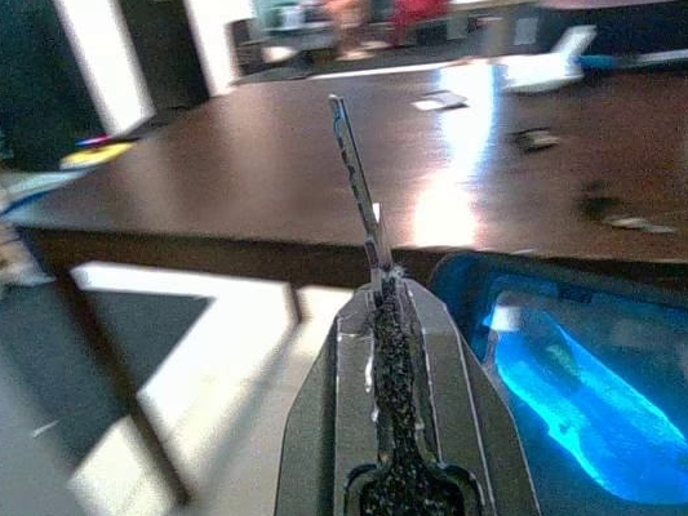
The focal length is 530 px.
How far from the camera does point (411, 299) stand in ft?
0.305

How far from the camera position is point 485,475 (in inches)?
2.54

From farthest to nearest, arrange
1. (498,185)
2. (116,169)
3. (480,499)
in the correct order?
(116,169), (498,185), (480,499)

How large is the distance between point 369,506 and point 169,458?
3.222 feet

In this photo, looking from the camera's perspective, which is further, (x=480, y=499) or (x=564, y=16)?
(x=564, y=16)

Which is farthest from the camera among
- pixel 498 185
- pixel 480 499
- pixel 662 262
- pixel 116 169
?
pixel 116 169

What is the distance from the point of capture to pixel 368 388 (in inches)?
3.05

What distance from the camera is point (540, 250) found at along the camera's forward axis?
39.5 centimetres

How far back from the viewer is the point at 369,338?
0.283 feet

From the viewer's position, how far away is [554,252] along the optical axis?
15.39 inches

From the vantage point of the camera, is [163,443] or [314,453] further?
[163,443]

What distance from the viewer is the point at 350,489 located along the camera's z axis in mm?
66

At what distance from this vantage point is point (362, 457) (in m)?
0.069

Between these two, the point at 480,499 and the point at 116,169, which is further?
the point at 116,169

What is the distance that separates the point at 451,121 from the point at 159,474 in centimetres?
77.7

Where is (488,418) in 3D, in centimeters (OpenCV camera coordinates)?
(1.9, 2.1, 7.2)

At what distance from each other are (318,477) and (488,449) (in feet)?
0.072

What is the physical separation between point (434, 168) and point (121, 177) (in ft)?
1.608

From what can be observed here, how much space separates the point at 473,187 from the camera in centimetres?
52.7

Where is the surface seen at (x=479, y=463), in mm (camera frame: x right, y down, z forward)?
(17, 25, 66)

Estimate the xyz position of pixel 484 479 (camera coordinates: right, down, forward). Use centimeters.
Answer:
(1.7, 2.6, 6.4)

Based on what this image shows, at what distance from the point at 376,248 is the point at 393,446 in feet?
0.139
